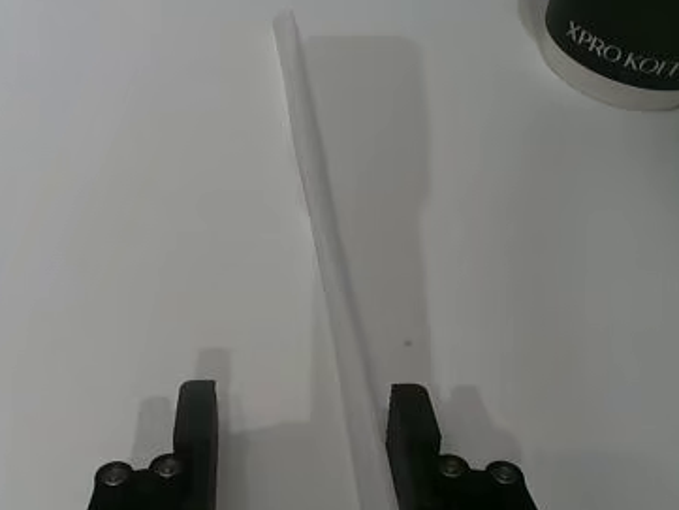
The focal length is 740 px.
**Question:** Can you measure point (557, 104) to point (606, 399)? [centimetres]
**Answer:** 11.6 cm

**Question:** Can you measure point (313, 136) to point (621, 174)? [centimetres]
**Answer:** 9.9 cm

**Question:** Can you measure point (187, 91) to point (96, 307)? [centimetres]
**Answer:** 9.2 cm

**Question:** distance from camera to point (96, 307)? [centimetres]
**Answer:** 18.6 cm

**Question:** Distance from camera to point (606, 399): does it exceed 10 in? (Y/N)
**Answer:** N

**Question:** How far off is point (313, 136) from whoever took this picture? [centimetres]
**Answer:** 23.8 cm

